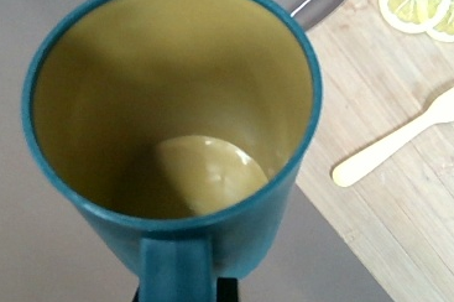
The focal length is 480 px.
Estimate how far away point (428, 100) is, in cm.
44.3
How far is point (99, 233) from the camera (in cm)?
13.1
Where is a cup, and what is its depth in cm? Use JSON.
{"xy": [172, 93], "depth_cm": 18.3}
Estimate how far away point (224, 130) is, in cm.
20.3
